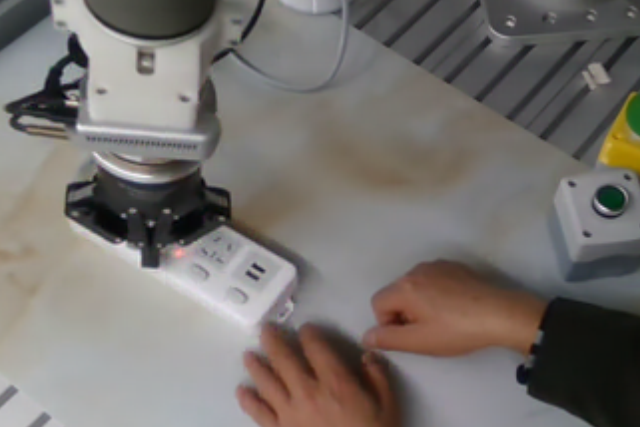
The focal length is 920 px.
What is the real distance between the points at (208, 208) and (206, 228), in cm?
1.8
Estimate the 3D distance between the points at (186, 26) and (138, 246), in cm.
26.4
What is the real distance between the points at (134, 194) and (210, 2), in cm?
17.1
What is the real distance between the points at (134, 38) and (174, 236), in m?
0.250
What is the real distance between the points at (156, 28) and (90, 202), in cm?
22.6
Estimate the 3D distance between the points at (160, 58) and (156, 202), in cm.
14.5
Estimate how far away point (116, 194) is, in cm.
65.6
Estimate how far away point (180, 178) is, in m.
0.648
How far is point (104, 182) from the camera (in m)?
0.658
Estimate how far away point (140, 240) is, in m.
0.739
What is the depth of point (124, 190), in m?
0.649
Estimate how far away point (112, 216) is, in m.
0.742
